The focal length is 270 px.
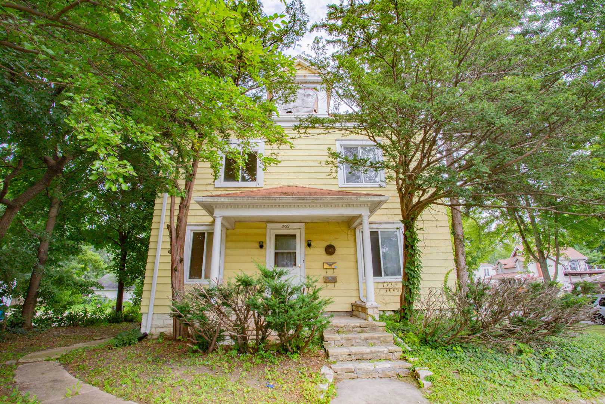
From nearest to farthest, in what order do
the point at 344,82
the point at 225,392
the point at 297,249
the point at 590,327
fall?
the point at 225,392
the point at 344,82
the point at 297,249
the point at 590,327

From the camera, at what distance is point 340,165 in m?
8.34

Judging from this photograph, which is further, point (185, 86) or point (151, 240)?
point (151, 240)

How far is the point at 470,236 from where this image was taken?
14.7 metres

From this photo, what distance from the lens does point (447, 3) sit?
516cm

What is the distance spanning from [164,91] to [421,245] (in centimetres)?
729

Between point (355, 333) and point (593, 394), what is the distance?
348 cm

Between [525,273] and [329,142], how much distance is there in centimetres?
875

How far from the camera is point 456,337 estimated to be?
4977 millimetres

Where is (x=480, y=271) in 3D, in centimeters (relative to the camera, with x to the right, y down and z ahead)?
(3307, 1297, 5041)

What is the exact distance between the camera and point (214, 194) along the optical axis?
8.01 m

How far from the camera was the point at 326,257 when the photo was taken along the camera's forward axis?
7.62m

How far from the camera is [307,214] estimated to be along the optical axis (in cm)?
665

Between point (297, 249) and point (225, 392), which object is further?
point (297, 249)

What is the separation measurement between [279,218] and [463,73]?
536cm

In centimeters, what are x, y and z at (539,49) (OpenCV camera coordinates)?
(462, -296, 528)

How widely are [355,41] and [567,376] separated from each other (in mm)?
7373

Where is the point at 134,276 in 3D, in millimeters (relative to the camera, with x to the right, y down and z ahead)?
(-7573, 3344, 12211)

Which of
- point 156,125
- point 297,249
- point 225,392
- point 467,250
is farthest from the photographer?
point 467,250

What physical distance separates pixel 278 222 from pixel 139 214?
6932mm

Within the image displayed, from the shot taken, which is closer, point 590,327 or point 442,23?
point 442,23

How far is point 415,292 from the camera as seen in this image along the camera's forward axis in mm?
6246

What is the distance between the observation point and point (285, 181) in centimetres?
827
